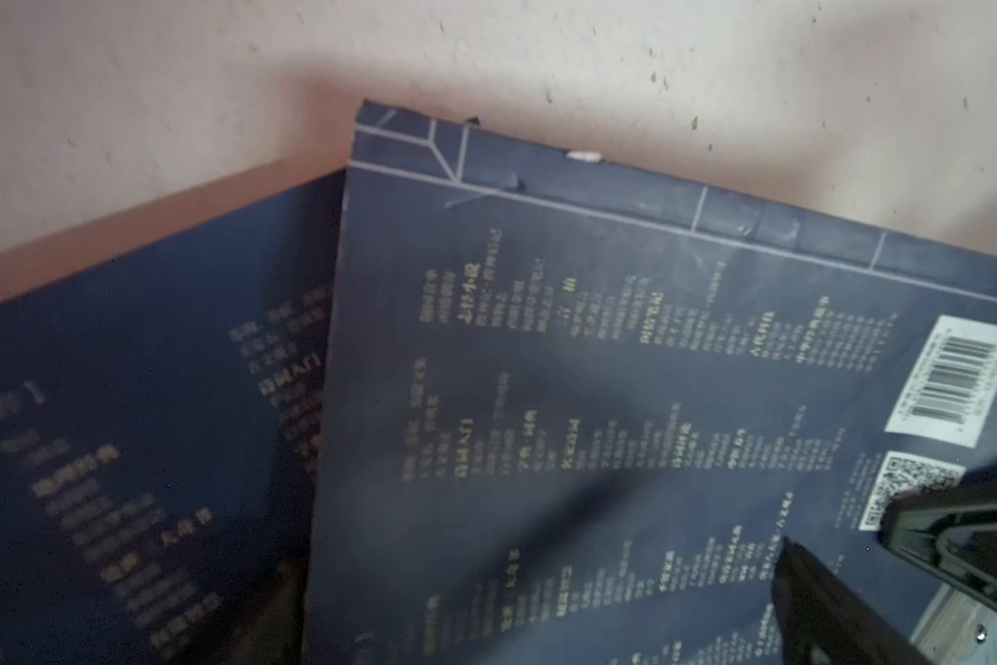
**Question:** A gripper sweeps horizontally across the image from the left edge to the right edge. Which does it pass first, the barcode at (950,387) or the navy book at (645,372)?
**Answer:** The navy book.

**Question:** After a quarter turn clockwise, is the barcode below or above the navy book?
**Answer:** Below.

